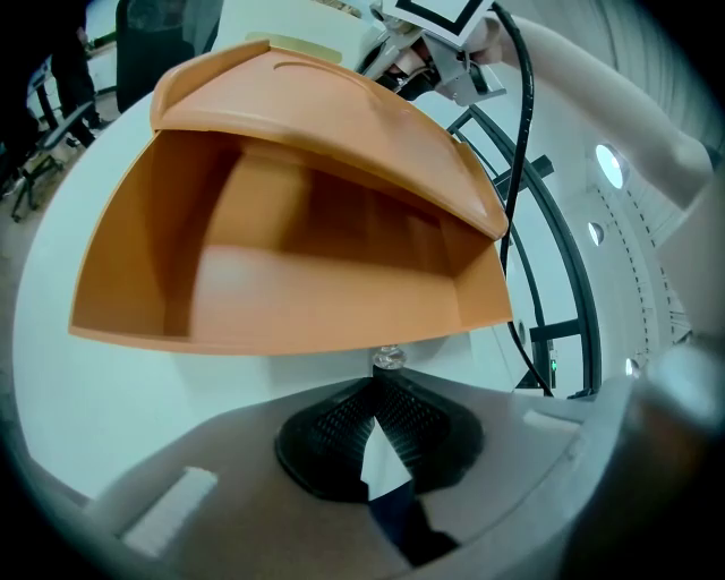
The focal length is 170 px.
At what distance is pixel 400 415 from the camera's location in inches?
2.99

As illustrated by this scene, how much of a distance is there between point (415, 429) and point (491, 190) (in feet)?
0.685

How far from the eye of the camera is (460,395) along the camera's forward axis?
62mm

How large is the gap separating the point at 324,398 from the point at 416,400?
4.2cm

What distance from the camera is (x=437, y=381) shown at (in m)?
0.078

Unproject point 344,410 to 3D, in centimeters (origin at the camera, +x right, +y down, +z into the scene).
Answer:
(-1.0, 5.9, 7.2)

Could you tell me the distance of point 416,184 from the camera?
0.079 m

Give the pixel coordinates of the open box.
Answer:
[283,271]

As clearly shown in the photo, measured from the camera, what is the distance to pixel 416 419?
66 millimetres

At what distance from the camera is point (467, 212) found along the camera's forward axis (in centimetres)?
10.6

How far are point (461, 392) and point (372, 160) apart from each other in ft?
0.367

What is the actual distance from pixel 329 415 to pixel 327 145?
0.111 m

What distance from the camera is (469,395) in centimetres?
6.1

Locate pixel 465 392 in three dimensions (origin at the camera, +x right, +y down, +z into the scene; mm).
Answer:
(45, 47, 64)

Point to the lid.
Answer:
(329, 113)

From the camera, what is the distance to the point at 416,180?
78 millimetres
